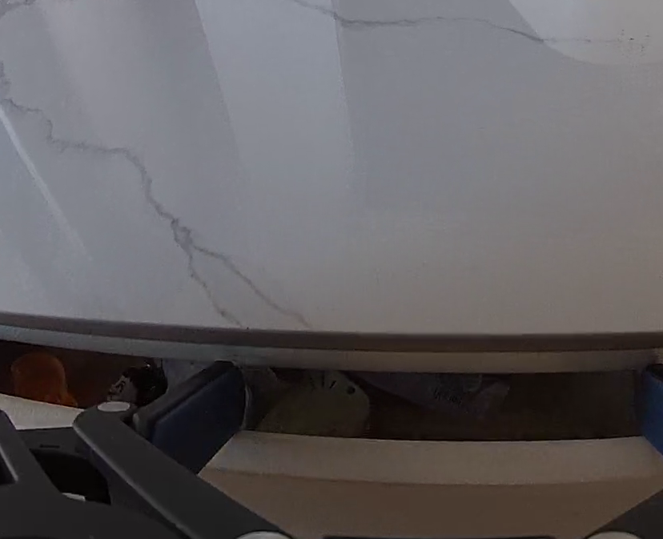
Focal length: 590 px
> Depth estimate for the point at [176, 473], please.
About 7.5 centimeters.
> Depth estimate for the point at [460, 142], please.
About 18.0 centimeters.
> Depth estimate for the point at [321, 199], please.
About 17.2 centimeters.
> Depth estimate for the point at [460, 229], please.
About 15.6 centimeters.
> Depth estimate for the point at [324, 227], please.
About 16.4 centimeters.
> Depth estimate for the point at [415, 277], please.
About 14.8 centimeters.
